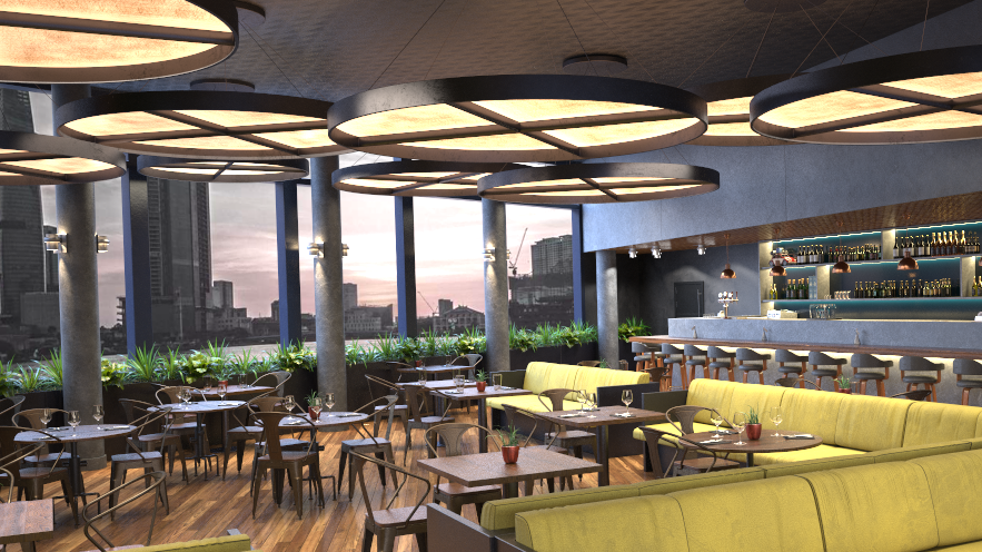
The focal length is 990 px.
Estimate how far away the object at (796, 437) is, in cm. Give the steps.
Opposite edges: (778, 435), (813, 435)
Real size: about 24.5 cm
Size in pixels = 813 - 778 = 35 px
Distance from the camera = focal length * real size / size in pixels = 990 * 24.5 / 35 = 693.0 cm
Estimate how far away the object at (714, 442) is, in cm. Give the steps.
Opposite edges: (696, 442), (727, 440)
Real size: about 21.6 cm
Size in pixels = sqrt((727 - 696)^2 + (442 - 440)^2) = 31 px
Distance from the camera = focal length * real size / size in pixels = 990 * 21.6 / 31 = 689.8 cm
